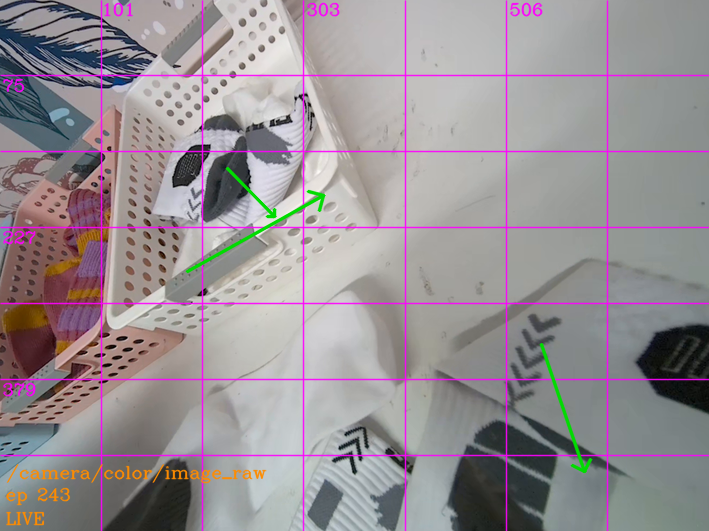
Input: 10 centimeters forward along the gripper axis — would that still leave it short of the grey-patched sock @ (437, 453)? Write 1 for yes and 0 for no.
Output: 0
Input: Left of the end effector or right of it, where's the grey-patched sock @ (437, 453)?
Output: right
